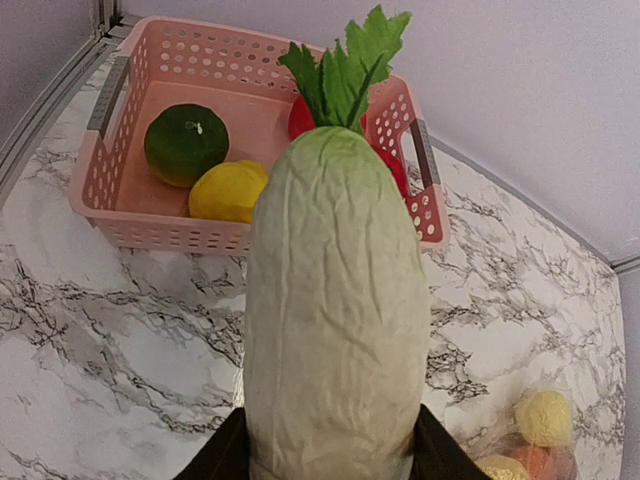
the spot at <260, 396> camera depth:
7 centimeters.
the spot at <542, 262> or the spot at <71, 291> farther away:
The spot at <542, 262>.
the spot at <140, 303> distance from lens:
24 centimeters.
